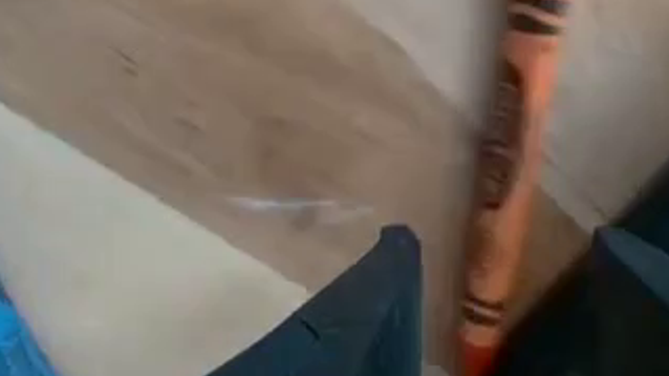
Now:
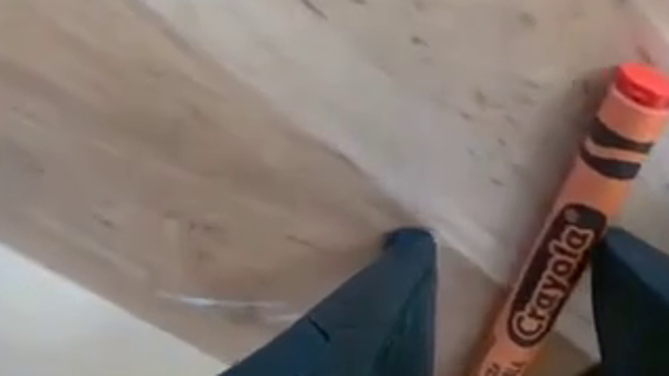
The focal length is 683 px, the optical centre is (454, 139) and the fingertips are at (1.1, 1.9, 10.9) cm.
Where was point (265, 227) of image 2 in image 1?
[329, 121]
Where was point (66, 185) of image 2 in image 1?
[155, 86]
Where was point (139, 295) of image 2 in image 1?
[208, 200]
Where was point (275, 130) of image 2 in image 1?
[341, 20]
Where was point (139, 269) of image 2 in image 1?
[210, 172]
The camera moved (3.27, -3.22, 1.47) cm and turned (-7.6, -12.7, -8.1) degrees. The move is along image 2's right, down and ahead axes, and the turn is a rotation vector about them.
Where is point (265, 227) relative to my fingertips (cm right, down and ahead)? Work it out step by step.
In image 1: (329, 121)
Lens distortion: small
With the camera's turn undone = (329, 121) rotated by (7.6, 12.7, 8.1) degrees = (491, 24)
Disparity in x = 491 - 265 = 226 px
Pixels from centre = 491 - 454 = 37 px
Depth = (focal length * move right - pixels from centre * move ahead) / disparity = (683 * 3.27 - 37 * 1.47) / 226 = (2233.41 - 54.39) / 226 = 2179.02 / 226 = 9.6 cm
Right of the camera = (x - centre x) * depth / focal length = (265 - 454) * 9.6 / 683 = -2.7 cm
Down from the camera = (y - centre y) * depth / focal length = (227 - 139) * 9.6 / 683 = 1.2 cm
From the fingertips = (right, down, depth) - fingertips = (-2.7, 1.2, 9.6) - (1.1, 1.9, 10.9) = (-3.8, -0.7, -1.3) cm
Between the fingers? maybe
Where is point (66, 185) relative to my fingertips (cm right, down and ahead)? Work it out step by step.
In image 1: (155, 86)
Lens distortion: small
With the camera's turn undone = (155, 86) rotated by (7.6, 12.7, 8.1) degrees = (333, -30)
Disparity in x = 333 - 66 = 267 px
Pixels from centre = 333 - 454 = -121 px
Depth = (focal length * move right - pixels from centre * move ahead) / disparity = (683 * 3.27 - (-121) * 1.47) / 267 = (2233.41 - (-177.87)) / 267 = 2411.28 / 267 = 9.0 cm
Right of the camera = (x - centre x) * depth / focal length = (66 - 454) * 9.0 / 683 = -5.1 cm
Down from the camera = (y - centre y) * depth / focal length = (185 - 139) * 9.0 / 683 = 0.6 cm
From the fingertips = (right, down, depth) - fingertips = (-5.1, 0.6, 9.0) - (1.1, 1.9, 10.9) = (-6.2, -1.3, -1.9) cm
Between the fingers? no
